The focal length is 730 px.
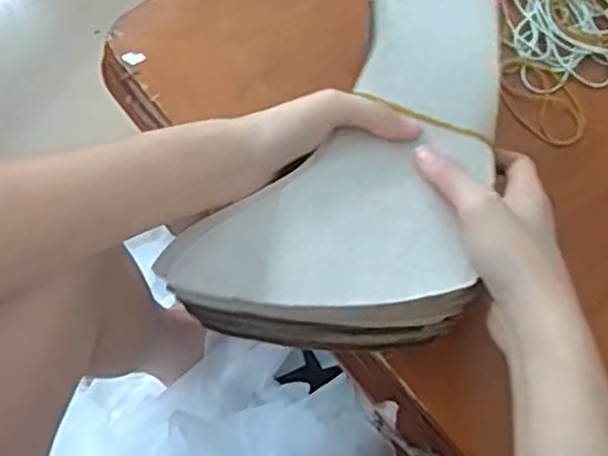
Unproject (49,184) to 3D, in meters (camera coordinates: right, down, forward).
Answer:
(-0.125, -0.021, 0.350)

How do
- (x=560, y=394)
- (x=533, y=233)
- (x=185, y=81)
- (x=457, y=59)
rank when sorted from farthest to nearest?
(x=185, y=81), (x=457, y=59), (x=533, y=233), (x=560, y=394)

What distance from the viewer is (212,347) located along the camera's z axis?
2.515 ft

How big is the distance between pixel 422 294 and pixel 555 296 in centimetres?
6.4

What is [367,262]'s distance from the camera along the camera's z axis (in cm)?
39.1

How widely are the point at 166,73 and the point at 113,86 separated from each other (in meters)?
0.05

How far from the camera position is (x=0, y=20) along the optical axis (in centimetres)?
108.0

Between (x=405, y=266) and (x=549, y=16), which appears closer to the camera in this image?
(x=405, y=266)

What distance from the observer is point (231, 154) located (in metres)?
0.39

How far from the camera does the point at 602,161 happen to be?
1.776 feet

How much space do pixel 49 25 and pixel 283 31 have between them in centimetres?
67.4

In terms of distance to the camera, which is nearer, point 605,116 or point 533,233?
point 533,233

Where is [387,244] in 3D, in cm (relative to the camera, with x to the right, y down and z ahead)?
(4.5, 0.8, 39.3)

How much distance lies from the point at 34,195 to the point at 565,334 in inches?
10.21

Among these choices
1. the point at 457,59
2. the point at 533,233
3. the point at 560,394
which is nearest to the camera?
the point at 560,394

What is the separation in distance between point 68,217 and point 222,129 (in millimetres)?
94

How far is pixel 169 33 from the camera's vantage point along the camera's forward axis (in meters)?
0.56

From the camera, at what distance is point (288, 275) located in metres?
0.40

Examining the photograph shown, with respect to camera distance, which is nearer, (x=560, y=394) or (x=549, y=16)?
(x=560, y=394)

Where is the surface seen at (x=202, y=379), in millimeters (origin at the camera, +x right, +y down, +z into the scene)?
(-105, 154, 756)

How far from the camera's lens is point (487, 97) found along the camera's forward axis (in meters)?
0.43

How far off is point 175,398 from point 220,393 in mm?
46

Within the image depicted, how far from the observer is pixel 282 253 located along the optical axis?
40.0cm
